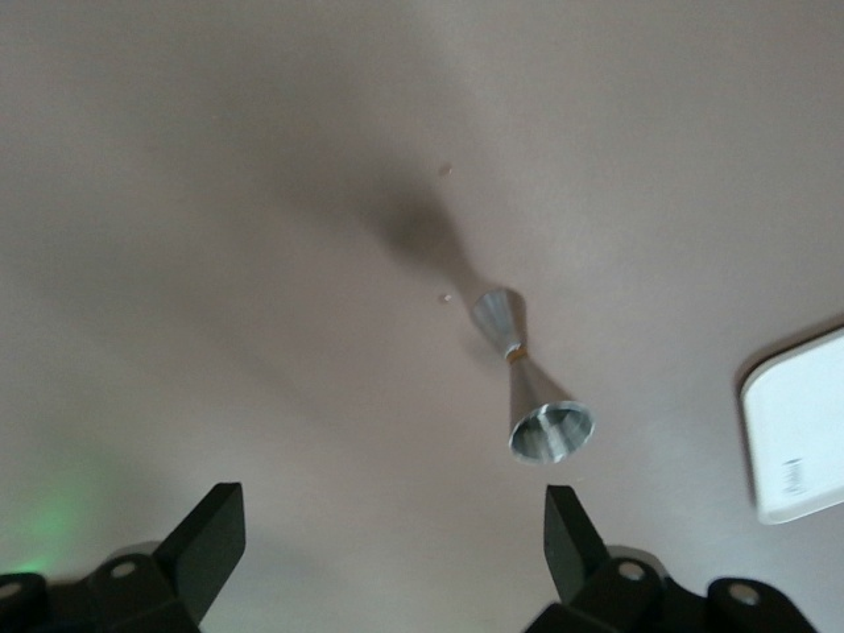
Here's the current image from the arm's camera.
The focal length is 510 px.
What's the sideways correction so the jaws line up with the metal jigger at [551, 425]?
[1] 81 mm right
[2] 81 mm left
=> [1] 81 mm right
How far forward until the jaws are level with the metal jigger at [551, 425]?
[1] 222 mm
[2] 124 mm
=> [2] 124 mm
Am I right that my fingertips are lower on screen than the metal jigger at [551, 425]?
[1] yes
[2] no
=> [1] yes
